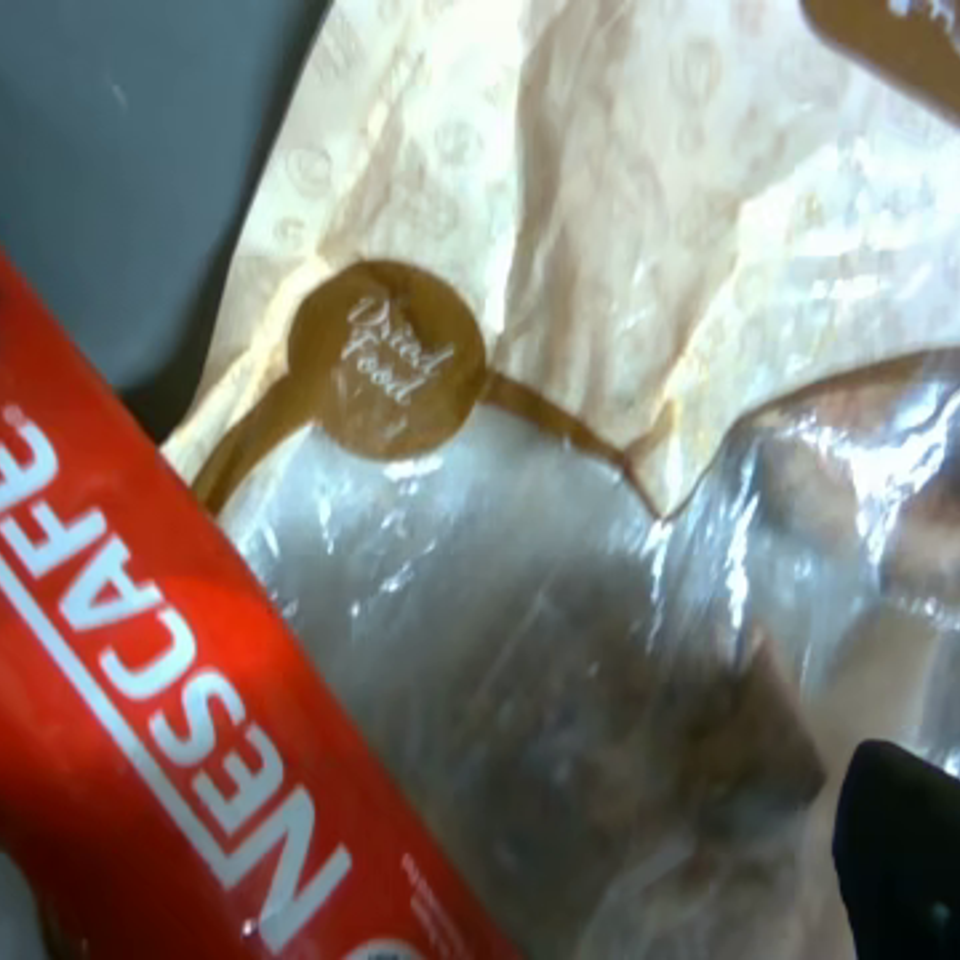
Robot self-check: advance 8 centimeters in gripper direction; still short of the beige plastic snack pouch @ (692,438)? Yes or no?
No.
left shift needed to align gripper with the beige plastic snack pouch @ (692,438)? Yes or no?
No.
